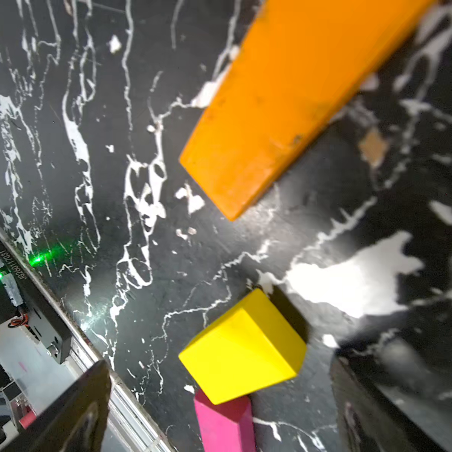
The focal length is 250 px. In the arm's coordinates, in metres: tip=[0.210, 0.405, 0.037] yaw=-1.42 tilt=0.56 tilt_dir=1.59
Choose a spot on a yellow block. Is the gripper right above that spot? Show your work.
Yellow block: at (243, 348)
Going straight down, the gripper lands at: (239, 350)
Error right in the picture ≈ 0.001 m
Error up in the picture ≈ 0.002 m
Picture right, in the arm's axes = (cos(yaw), sin(yaw)) = (cos(-1.42), sin(-1.42)) = (0.150, -0.989)
Picture up, in the arm's axes = (-sin(yaw), cos(yaw)) = (0.989, 0.150)
Move = error right × picture right + error up × picture up = 0.001 × (0.150, -0.989) + 0.002 × (0.989, 0.150) = (0.002, -0.001) m
New position = tip + move = (0.210, 0.405) + (0.002, -0.001) = (0.212, 0.404) m
Distance to move = √(0.002² + (-0.001)²) = 0.002 m
Lined up (within 0.02 m)? 0.002 < 0.02, so yes
